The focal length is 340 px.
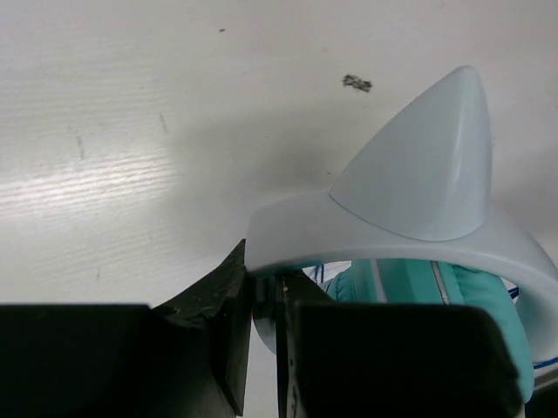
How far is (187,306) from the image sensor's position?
0.267ft

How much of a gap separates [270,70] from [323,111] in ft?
0.191

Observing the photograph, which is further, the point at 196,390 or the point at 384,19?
the point at 384,19

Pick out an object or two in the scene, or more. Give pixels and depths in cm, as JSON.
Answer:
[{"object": "pale bluish-white headband", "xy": [410, 183], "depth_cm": 10.1}]

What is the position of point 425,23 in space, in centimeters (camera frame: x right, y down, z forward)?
(13.7, -17.8, 31.9)

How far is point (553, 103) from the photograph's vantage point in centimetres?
37.1

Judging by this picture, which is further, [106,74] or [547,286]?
[106,74]

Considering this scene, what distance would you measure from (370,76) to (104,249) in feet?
0.904

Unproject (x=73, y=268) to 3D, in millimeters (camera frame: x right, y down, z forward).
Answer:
(-164, 45, 271)

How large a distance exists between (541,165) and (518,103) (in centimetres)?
7.8

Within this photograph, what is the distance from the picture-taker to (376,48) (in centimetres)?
31.0

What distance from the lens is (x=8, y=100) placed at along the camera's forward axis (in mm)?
244

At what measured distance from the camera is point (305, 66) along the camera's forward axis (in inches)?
11.66

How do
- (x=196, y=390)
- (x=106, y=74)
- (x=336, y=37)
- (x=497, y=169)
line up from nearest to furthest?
1. (x=196, y=390)
2. (x=106, y=74)
3. (x=336, y=37)
4. (x=497, y=169)

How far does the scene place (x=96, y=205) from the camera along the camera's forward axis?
10.59 inches

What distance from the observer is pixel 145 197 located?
0.278 m

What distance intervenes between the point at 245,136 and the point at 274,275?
203mm

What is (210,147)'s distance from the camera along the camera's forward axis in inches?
11.23
